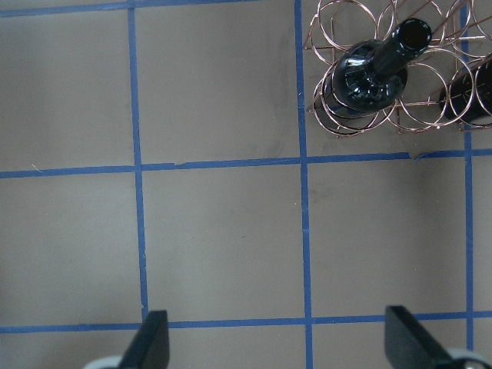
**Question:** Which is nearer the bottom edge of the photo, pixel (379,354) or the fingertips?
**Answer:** Pixel (379,354)

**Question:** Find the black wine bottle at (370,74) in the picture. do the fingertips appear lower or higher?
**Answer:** Lower

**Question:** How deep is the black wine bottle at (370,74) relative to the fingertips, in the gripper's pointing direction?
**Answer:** Approx. 18.7 cm

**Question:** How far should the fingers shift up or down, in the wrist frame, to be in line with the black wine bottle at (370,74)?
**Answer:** Up: 14.5 cm

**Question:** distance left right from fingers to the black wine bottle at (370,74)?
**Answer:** Right: 10.3 cm

